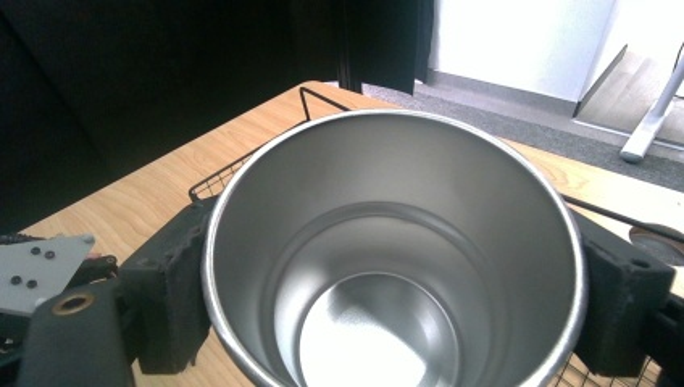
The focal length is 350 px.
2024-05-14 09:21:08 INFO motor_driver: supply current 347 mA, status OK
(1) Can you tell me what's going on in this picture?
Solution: A robot gripper with dark jaws is holding an open, empty metal container over a wooden table, with a wire basket behind it and a floor in the background.
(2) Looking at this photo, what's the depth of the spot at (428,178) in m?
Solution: 0.099
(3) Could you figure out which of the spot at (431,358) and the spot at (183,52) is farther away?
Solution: spot at (183,52)
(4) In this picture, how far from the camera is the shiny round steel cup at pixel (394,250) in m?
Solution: 0.116
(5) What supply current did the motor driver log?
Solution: 347 mA
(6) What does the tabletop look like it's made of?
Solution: It looks like light-coloured wood.
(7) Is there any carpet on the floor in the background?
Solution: Yes, a grey one.
